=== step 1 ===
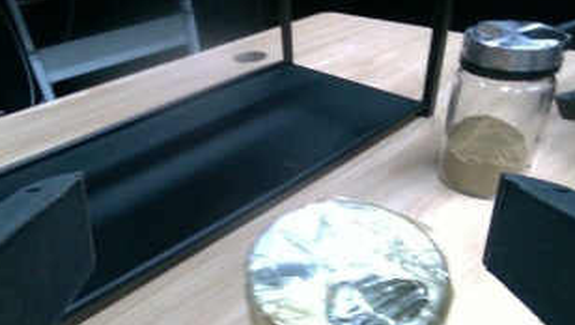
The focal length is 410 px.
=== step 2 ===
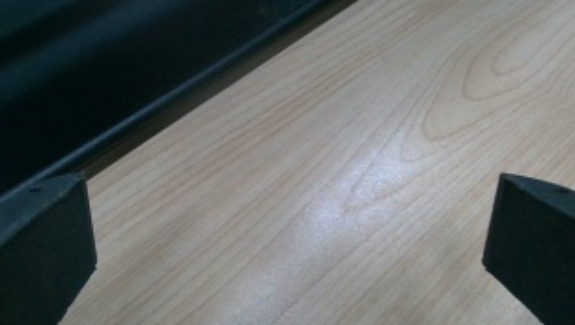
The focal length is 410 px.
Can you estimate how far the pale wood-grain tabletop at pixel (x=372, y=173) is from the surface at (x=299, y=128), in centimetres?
4.7

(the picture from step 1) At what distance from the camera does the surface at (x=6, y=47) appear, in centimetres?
135.2

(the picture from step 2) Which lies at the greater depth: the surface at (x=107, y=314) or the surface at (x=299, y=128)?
surface at (x=299, y=128)

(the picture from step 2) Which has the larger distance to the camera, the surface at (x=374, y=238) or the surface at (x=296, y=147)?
surface at (x=296, y=147)

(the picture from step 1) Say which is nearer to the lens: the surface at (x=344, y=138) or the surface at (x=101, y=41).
surface at (x=344, y=138)

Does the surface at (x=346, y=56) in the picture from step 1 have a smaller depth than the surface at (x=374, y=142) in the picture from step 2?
No.

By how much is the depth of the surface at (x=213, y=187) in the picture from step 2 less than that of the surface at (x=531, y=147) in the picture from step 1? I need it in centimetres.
3.1

